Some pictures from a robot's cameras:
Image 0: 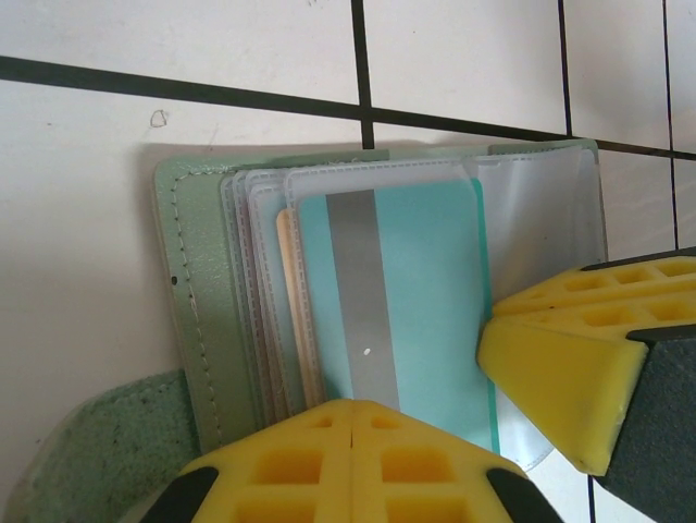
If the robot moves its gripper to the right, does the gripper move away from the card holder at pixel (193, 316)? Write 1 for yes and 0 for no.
1
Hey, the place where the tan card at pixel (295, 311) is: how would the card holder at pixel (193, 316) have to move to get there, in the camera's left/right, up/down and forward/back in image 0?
19 mm right, 0 mm up, 7 mm forward.
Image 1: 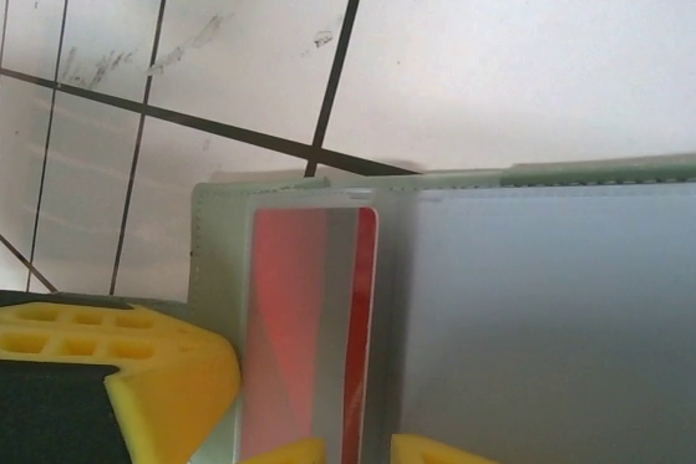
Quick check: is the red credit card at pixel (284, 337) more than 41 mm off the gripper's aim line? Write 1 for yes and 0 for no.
0
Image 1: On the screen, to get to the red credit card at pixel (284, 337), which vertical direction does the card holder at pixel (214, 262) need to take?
Down.
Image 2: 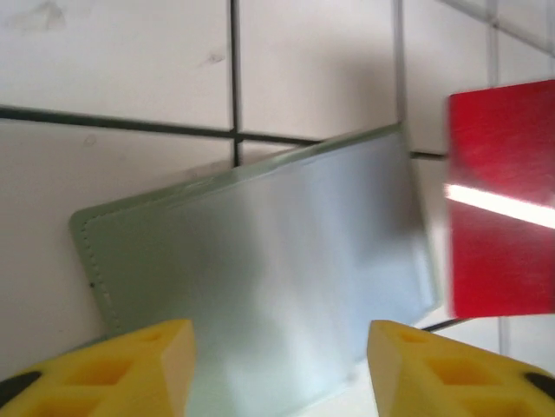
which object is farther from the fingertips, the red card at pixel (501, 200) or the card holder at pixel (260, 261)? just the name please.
The red card.
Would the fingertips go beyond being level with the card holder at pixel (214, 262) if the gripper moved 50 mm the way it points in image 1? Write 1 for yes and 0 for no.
0
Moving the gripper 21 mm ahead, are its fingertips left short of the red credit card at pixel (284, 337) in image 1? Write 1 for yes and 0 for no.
1
